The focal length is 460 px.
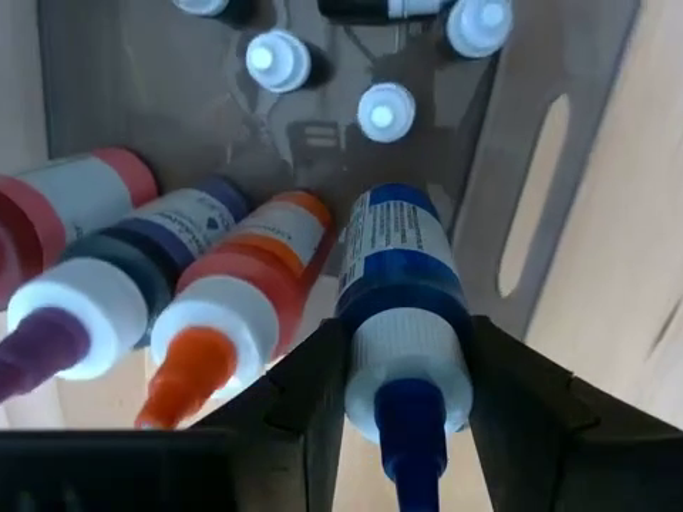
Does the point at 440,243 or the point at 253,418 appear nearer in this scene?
the point at 253,418

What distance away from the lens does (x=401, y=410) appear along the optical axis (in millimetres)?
82

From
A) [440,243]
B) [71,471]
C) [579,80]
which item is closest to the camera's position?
[71,471]

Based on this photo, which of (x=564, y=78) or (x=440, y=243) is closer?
(x=440, y=243)

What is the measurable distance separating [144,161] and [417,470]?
17.4 cm

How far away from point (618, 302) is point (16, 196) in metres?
0.227

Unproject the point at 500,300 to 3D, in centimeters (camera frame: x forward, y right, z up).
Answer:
(20.2, 7.1, -2.0)

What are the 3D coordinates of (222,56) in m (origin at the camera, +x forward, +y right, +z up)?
(0.180, -0.046, 0.077)

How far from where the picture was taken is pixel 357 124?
0.182 metres

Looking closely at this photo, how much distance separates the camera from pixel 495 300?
0.202 meters

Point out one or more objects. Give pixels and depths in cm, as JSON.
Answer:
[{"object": "blue food coloring bottle", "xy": [394, 270], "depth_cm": 10.8}]

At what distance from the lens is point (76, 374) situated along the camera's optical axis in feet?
0.374

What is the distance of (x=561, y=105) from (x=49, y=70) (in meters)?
0.203

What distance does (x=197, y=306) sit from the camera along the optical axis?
0.348 feet

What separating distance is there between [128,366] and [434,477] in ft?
0.675

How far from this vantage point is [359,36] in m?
0.171

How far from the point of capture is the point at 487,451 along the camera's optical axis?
85mm

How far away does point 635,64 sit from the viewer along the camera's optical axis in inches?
6.42
